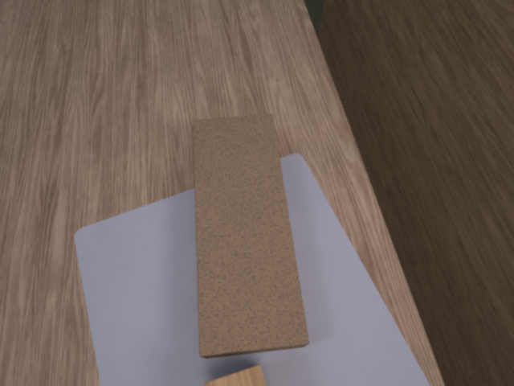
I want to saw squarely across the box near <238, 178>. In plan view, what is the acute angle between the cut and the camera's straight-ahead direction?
84 degrees
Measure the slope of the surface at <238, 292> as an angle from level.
0 degrees
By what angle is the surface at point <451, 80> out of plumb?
0 degrees
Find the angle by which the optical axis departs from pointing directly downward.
27 degrees
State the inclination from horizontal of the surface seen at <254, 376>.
0 degrees
